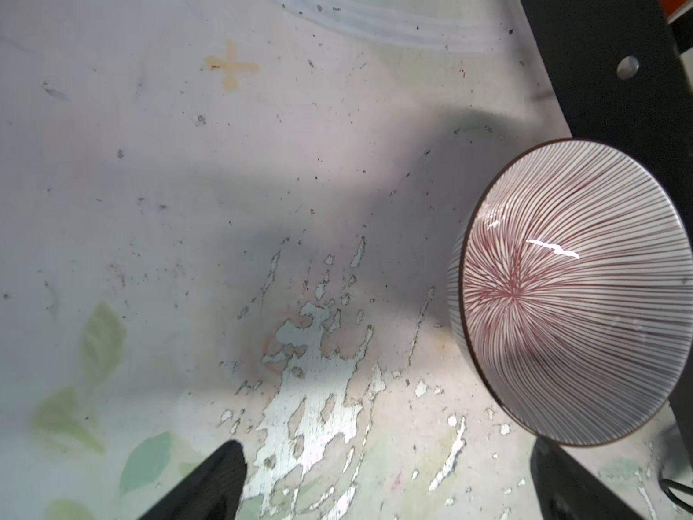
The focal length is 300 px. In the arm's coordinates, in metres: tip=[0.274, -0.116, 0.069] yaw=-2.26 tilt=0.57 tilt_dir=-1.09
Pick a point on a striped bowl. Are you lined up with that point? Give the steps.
Striped bowl: at (576, 289)
Where the gripper would land: (352, 392)
Error right in the picture ≈ 0.116 m
Error up in the picture ≈ 0.050 m
Picture right, in the arm's axes = (cos(yaw), sin(yaw)) = (cos(-2.26), sin(-2.26)) = (-0.636, -0.772)
Picture up, in the arm's axes = (-sin(yaw), cos(yaw)) = (0.772, -0.636)
Move = error right * picture right + error up * picture up = 0.116 * (-0.636, -0.772) + 0.050 * (0.772, -0.636) = (-0.035, -0.121) m
Target = tip + move = (0.274, -0.116) + (-0.035, -0.121) = (0.239, -0.237) m
Length of the move = sqrt((-0.035)^2 + (-0.121)^2) = 0.126 m
Lined up (within 0.02 m)? 0.126 >= 0.02, so no
